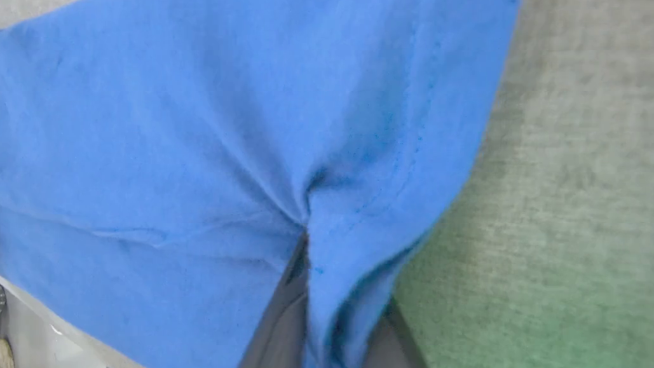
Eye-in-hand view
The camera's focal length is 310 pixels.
Along the camera's viewing axis, point (x=639, y=323) is 6.2 centimeters out.
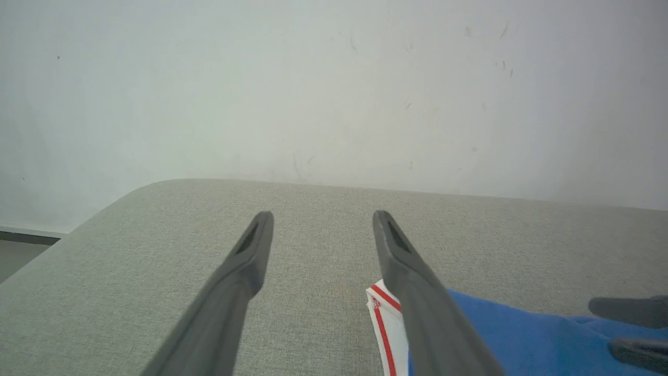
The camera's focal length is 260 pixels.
Along the camera's viewing axis, point (x=81, y=134) is 62.0 centimeters out.
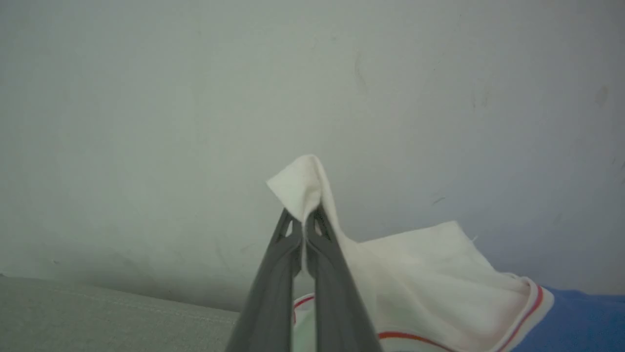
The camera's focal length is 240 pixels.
Along the camera's viewing axis, point (x=83, y=333) is 20.0 centimeters out.
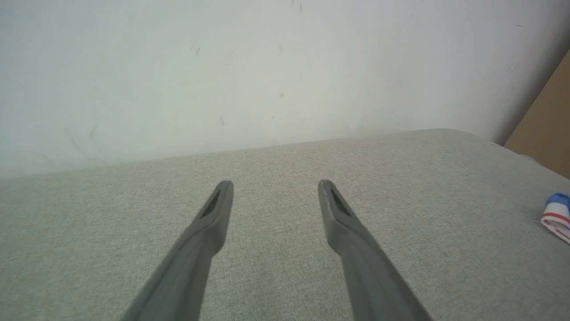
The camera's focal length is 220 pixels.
Along the camera's viewing axis, point (x=262, y=220) is 21.9 centimeters out.
